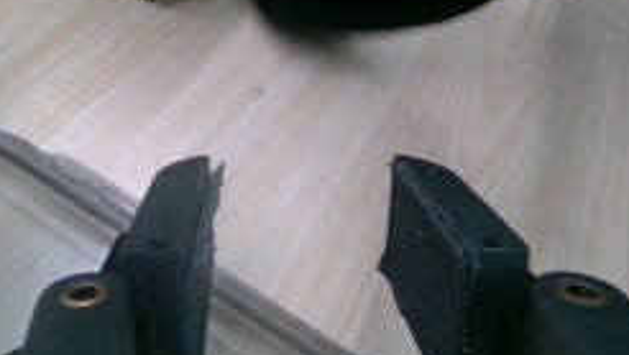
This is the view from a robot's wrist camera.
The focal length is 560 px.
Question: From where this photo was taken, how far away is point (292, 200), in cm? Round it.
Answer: 18

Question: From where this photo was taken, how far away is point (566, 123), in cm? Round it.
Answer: 25

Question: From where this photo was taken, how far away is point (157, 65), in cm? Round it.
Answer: 19

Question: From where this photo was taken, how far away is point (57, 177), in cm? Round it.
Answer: 15

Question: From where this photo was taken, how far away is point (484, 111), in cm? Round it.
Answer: 23

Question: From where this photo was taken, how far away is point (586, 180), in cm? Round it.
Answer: 23

